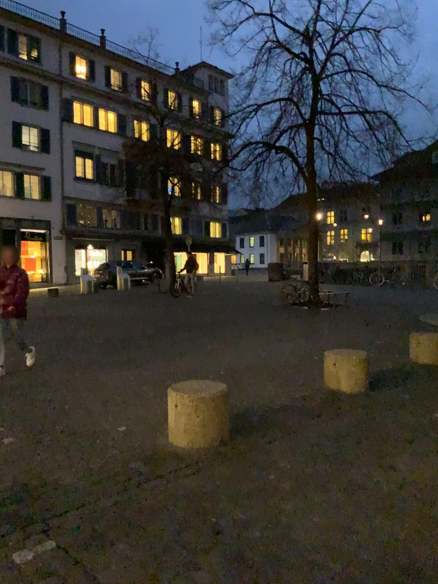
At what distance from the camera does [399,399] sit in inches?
193

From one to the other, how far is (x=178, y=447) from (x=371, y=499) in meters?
1.43

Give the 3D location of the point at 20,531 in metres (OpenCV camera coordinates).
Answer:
(-1.01, 1.25, 2.47)

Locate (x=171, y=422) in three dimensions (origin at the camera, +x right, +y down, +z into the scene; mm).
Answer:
(-359, 1044, 3707)

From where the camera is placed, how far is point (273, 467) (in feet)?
10.8

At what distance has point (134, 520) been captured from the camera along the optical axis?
8.51 ft

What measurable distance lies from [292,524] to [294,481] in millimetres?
525

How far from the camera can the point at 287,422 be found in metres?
4.22

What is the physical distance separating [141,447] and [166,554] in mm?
1370

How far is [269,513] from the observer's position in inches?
106

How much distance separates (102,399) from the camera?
482 centimetres

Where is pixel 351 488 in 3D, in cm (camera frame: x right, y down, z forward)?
(83, 125, 300)

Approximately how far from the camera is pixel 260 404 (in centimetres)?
478

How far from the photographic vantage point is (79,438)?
3785 mm

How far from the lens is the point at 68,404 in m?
4.65
